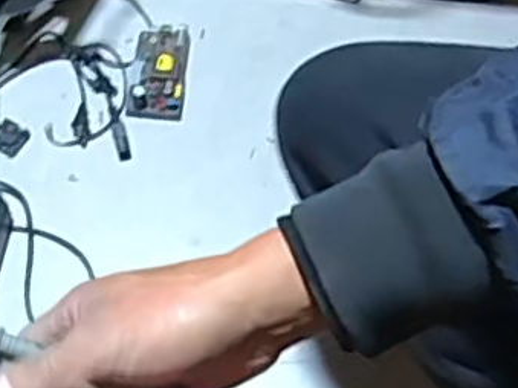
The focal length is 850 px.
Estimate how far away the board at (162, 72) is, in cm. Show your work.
Edges: (163, 25), (153, 119)
Physical span ≈ 11.8 cm
Span in pixels = √((163 - 153)² + (119 - 25)²) = 95 px
Depth = focal length × physical span / span in pixels = 850 × 11.8 / 95 = 105.6 cm
